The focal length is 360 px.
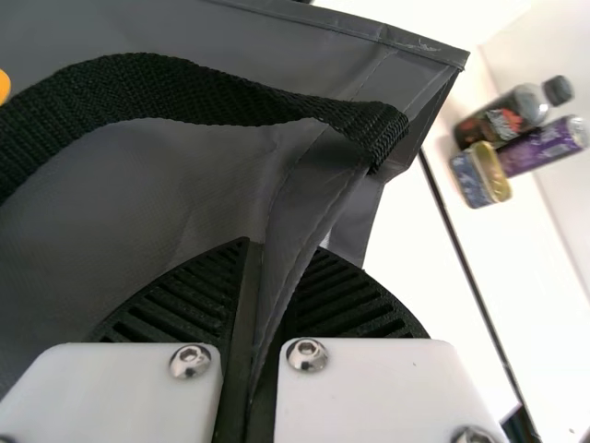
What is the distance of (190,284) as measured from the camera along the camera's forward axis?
0.321 ft

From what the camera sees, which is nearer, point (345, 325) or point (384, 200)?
point (345, 325)

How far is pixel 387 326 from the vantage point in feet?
0.276

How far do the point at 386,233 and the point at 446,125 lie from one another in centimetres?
24.5

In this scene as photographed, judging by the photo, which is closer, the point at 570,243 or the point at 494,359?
the point at 494,359

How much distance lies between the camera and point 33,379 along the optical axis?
2.52 inches

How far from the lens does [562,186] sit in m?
0.646

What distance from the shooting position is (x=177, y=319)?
0.085 meters

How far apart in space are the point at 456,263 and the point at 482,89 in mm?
366

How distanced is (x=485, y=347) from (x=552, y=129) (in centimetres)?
31.2

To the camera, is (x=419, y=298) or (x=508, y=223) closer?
(x=419, y=298)

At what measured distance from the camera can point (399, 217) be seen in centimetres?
48.0

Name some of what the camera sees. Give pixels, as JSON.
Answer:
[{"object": "black strap", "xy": [194, 88]}]

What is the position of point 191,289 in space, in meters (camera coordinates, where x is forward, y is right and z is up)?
(0.096, -0.028, -0.020)

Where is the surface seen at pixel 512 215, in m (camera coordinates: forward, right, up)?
(0.603, 0.367, 0.001)

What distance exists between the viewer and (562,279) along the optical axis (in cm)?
62.7

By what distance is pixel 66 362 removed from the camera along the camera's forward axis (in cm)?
6.7

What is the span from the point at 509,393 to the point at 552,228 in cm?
32.5
